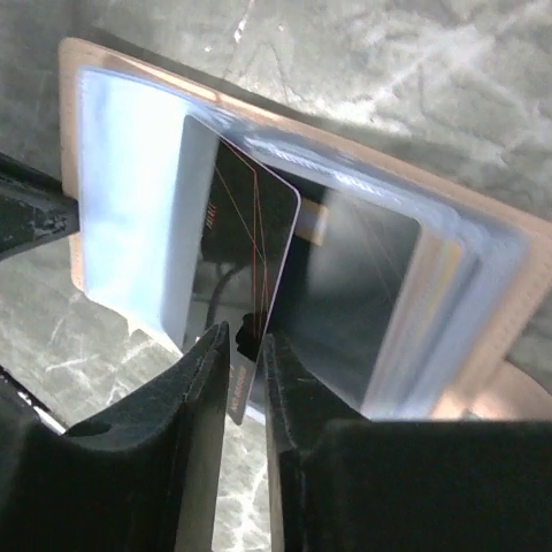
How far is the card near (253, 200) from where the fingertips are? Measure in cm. 4.2 centimeters
